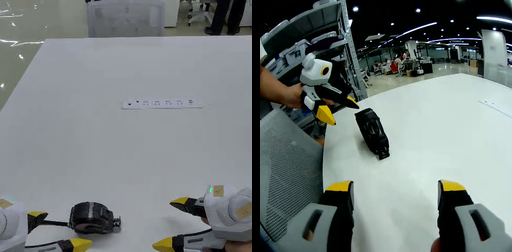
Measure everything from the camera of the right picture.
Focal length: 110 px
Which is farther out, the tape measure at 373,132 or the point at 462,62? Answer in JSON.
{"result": "point at 462,62"}

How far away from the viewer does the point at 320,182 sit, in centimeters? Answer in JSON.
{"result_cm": 21.7}

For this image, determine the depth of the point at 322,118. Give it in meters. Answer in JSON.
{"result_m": 0.200}

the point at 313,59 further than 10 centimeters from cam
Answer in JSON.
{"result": true}

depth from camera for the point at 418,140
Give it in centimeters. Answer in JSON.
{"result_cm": 24.1}

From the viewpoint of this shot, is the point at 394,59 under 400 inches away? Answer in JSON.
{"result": true}

